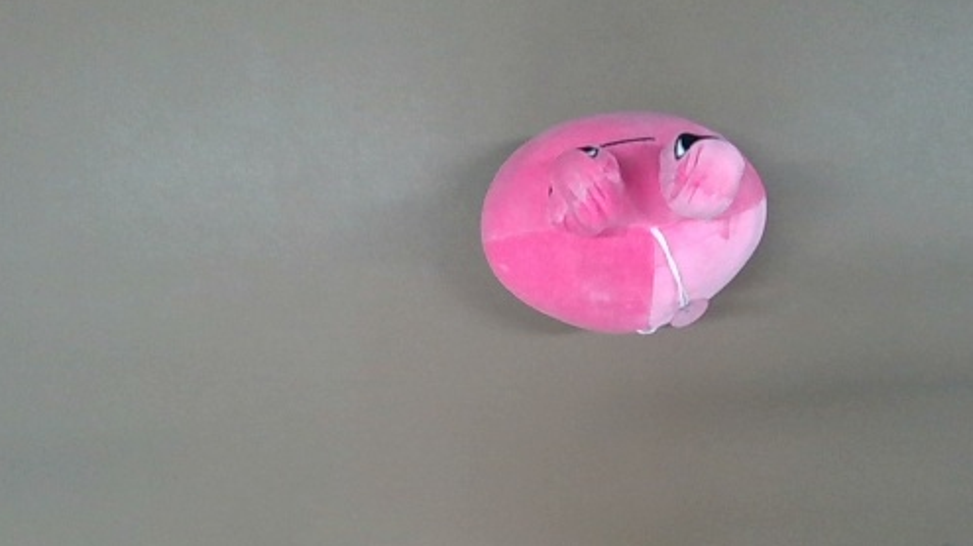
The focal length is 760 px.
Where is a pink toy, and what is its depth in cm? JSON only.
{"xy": [620, 217], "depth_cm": 44.1}
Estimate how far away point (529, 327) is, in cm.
62.1
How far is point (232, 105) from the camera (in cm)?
58.9
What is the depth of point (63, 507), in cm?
67.3
